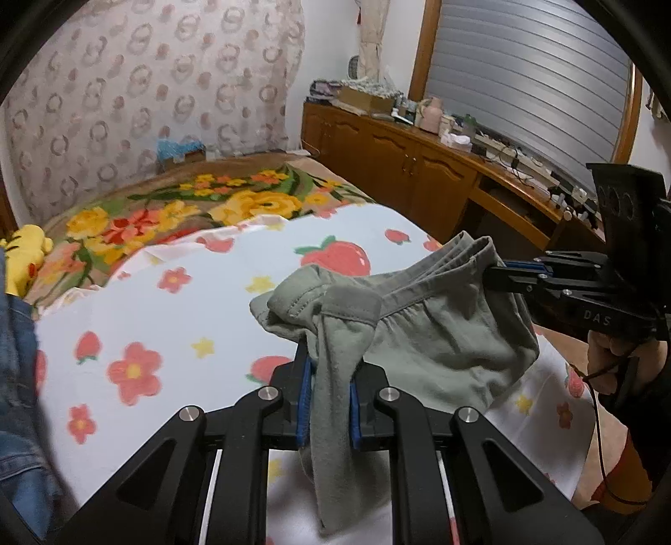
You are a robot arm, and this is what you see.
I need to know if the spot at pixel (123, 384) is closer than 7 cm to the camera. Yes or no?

No

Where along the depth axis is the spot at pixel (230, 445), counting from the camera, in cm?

5.3 cm

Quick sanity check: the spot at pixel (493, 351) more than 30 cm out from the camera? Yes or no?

No

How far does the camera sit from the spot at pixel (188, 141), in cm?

140.8 cm

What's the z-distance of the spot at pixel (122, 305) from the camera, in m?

0.191 m

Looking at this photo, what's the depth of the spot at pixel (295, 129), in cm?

183.7 cm

